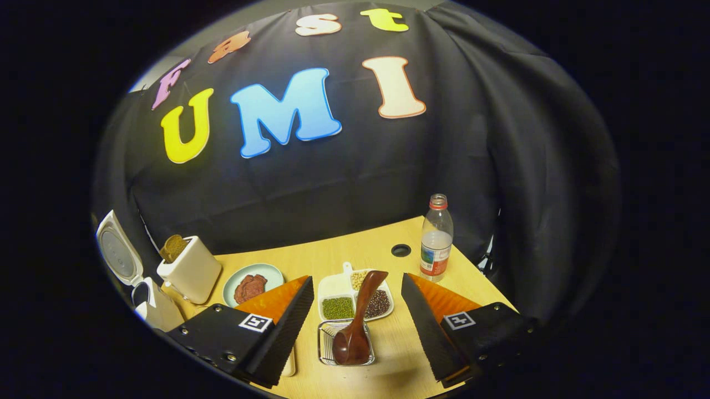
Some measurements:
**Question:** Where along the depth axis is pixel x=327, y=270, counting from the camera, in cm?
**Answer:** The z-distance from the camera to pixel x=327, y=270 is 44 centimeters.

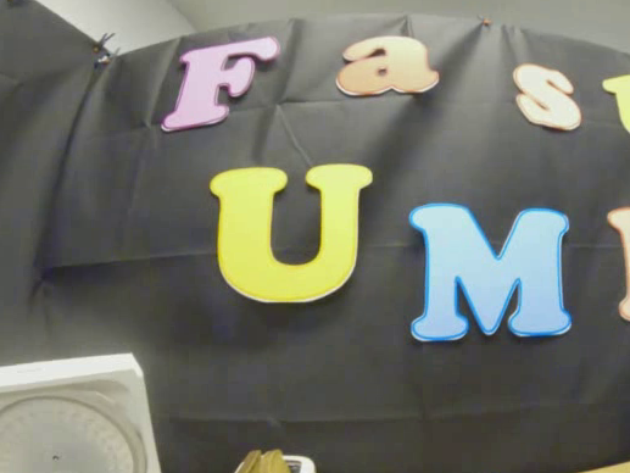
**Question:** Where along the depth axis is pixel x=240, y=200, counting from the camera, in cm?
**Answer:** The z-distance from the camera to pixel x=240, y=200 is 87 centimeters.

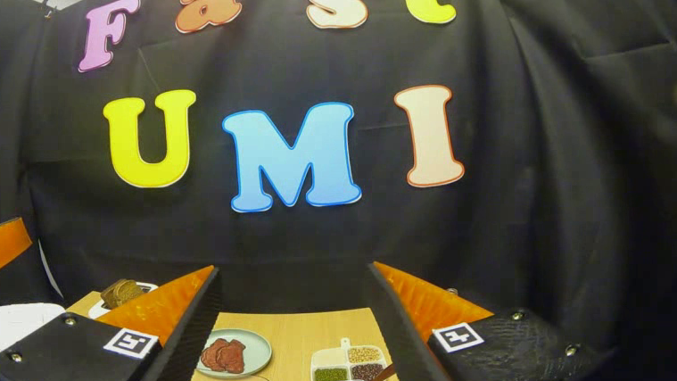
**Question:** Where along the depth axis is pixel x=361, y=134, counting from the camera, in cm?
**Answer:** The z-distance from the camera to pixel x=361, y=134 is 77 centimeters.

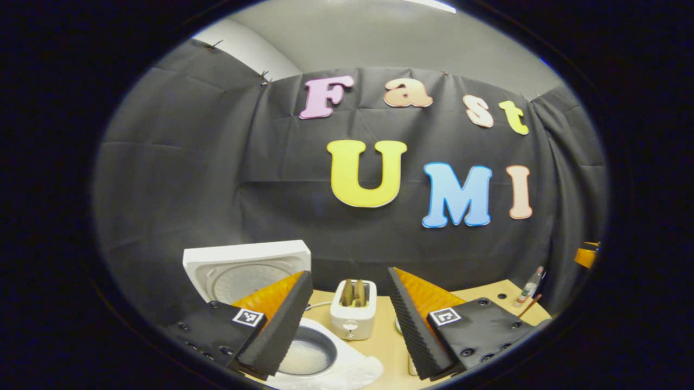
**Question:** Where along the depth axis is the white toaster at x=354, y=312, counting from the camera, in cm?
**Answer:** The z-distance from the camera to the white toaster at x=354, y=312 is 39 centimeters.

